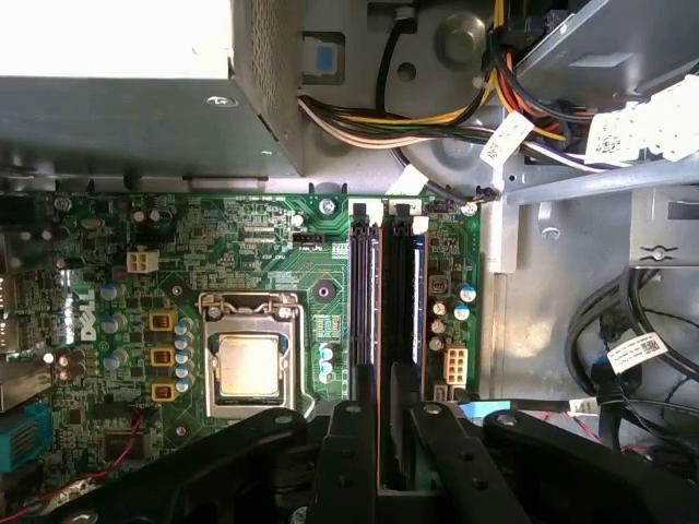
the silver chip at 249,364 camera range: 22.0 cm
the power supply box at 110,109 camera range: 9.6 cm
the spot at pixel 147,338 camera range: 22.1 cm
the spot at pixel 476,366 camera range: 23.8 cm
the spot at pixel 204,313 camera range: 21.9 cm
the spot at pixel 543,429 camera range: 10.4 cm
